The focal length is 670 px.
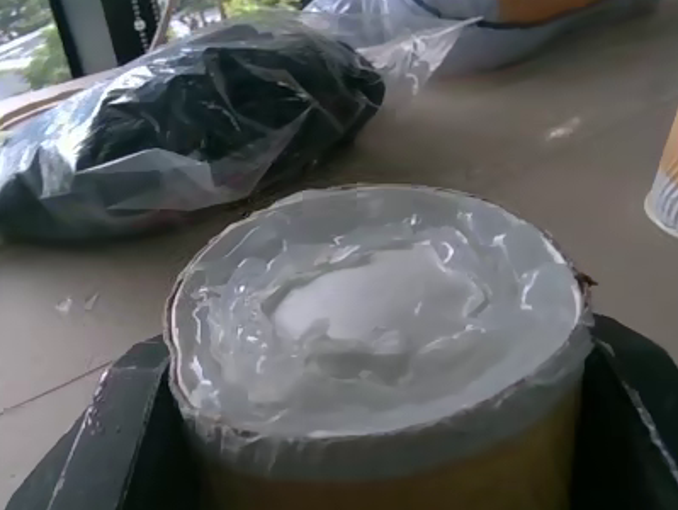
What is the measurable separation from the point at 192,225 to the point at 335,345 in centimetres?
21.6

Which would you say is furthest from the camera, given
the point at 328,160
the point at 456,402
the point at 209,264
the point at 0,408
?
the point at 328,160

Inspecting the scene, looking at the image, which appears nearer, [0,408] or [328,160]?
[0,408]

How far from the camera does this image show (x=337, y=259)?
0.293ft

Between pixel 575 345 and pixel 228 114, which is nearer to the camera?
pixel 575 345

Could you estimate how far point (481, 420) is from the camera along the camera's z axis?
6.3cm

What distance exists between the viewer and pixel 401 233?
93 millimetres

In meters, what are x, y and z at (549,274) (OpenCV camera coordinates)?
(0.025, 0.002, 0.080)

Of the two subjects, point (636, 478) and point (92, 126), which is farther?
point (92, 126)

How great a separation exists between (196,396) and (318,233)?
0.033 meters

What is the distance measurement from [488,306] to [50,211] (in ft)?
0.788

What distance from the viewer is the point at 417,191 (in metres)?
0.100

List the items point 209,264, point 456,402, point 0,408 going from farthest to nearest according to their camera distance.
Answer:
point 0,408, point 209,264, point 456,402

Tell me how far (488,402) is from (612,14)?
17.04 inches

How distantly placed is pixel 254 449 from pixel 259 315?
2.0cm

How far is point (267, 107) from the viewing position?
0.913 feet

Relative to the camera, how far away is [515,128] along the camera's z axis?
348 mm

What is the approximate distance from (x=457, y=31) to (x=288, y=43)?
13.3 centimetres

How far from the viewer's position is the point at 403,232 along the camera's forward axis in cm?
9.3

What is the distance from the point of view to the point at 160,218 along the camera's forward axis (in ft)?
0.893

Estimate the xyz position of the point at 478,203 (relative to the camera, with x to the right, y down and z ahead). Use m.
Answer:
(0.019, -0.007, 0.095)

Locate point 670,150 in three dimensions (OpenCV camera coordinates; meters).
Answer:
(0.123, -0.039, 0.259)

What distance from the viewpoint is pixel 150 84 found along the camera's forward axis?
0.268 metres
